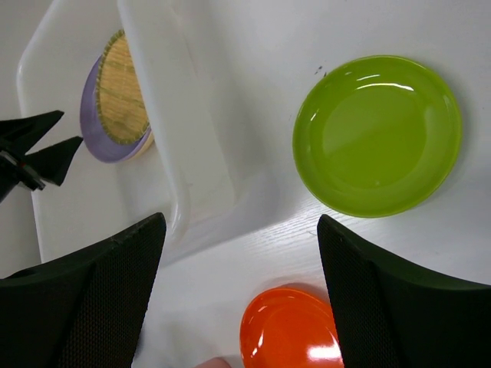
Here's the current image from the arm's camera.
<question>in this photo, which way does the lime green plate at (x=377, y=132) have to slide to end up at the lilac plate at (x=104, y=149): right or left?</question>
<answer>left</answer>
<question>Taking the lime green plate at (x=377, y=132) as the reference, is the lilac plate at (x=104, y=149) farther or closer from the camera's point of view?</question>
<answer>farther</answer>
